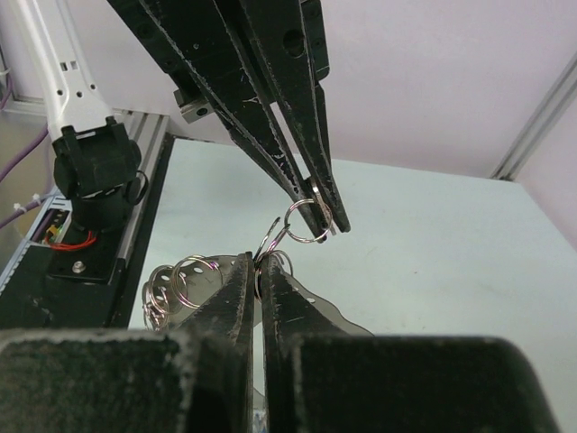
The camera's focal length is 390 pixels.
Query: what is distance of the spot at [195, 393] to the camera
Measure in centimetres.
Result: 3.1 centimetres.
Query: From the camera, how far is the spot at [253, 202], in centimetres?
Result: 60.9 centimetres.
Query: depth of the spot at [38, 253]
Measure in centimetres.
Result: 44.6 centimetres.
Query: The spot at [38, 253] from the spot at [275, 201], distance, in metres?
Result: 0.338 metres.
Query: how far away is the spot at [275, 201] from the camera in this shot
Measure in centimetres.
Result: 62.0 centimetres.
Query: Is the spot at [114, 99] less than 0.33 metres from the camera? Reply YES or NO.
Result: NO.
